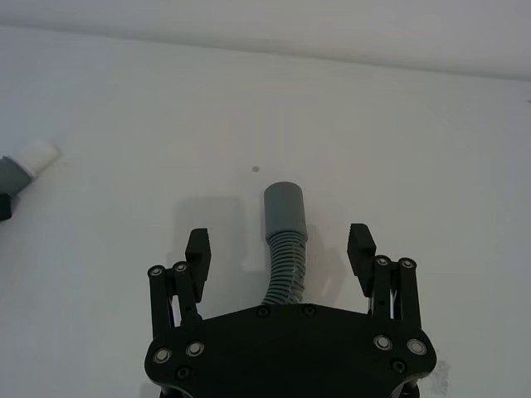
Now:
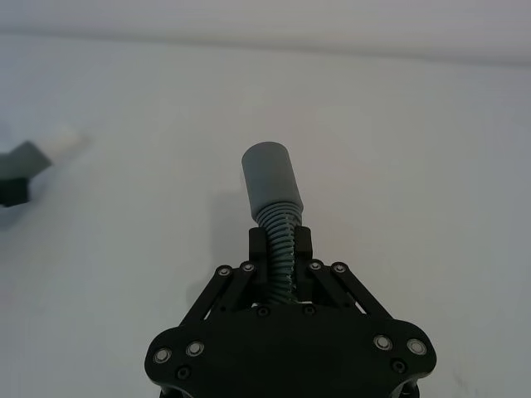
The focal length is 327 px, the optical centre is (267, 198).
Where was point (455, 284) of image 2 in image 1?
[429, 269]
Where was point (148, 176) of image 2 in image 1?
[136, 166]
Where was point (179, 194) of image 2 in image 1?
[168, 184]
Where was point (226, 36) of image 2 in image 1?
[210, 30]
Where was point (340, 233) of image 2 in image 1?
[325, 222]
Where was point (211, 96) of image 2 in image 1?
[198, 89]
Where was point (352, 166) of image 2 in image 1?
[335, 160]
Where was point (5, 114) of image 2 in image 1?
out of view
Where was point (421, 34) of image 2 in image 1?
[398, 38]
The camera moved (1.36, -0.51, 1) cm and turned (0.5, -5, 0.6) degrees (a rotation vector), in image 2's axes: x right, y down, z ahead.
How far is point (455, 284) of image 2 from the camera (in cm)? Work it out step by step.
Same point in image 1: (429, 269)
Lens distortion: small
With the camera's turn undone = (429, 269) rotated by (-0.5, 5, -0.6) degrees = (467, 274)
Shift in x = 467 - 455 = 12 px
Pixels from centre = 467 - 267 = 200 px
Depth = (focal length * move right - pixels from centre * move ahead) / shift = (327 * 1.36 - 200 * 1) / 12 = (444.72 - 200) / 12 = 244.72 / 12 = 20.4 cm
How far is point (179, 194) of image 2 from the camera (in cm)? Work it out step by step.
Same point in image 1: (168, 184)
Lens distortion: small
With the camera's turn undone = (168, 184) rotated by (-0.5, 5, -0.6) degrees = (198, 188)
Shift in x = 198 - 179 = 19 px
Pixels from centre = 198 - 267 = -69 px
Depth = (focal length * move right - pixels from centre * move ahead) / shift = (327 * 1.36 - (-69) * 1) / 19 = (444.72 - (-69)) / 19 = 513.72 / 19 = 27.0 cm
